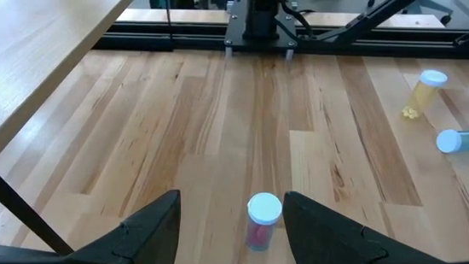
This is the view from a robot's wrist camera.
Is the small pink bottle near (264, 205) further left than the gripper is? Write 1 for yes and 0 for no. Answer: 0
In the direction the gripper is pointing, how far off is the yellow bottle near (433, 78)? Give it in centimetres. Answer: 24.3 cm.
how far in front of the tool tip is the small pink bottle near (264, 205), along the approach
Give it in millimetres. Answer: 98 mm.
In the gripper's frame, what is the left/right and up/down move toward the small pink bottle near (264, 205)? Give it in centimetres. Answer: Right: 3.1 cm / down: 5.7 cm.
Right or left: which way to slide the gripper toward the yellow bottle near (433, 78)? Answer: Right.
